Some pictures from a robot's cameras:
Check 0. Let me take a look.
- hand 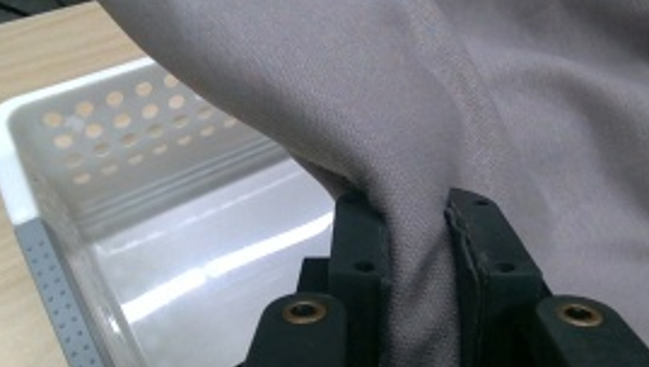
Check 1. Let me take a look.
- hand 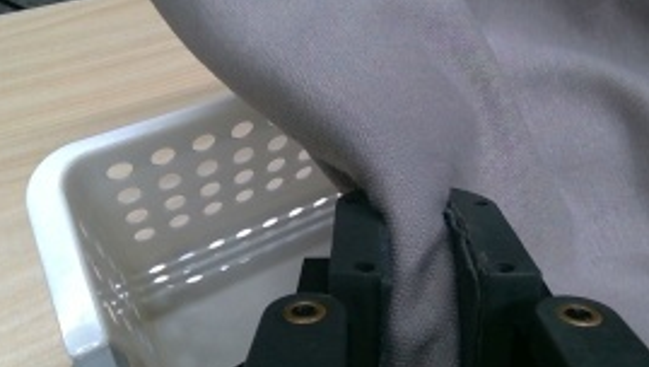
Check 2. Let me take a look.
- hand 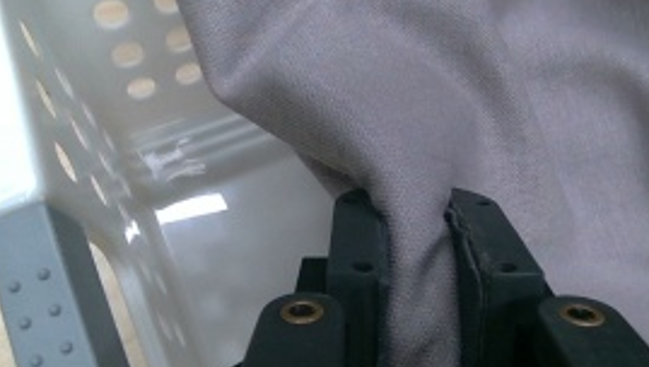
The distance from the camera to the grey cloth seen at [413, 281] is 9.0 centimetres.
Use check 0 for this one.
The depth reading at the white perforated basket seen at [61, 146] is 27.4 centimetres.
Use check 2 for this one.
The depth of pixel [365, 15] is 11.3 centimetres.
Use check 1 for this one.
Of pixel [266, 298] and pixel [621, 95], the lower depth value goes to pixel [621, 95].
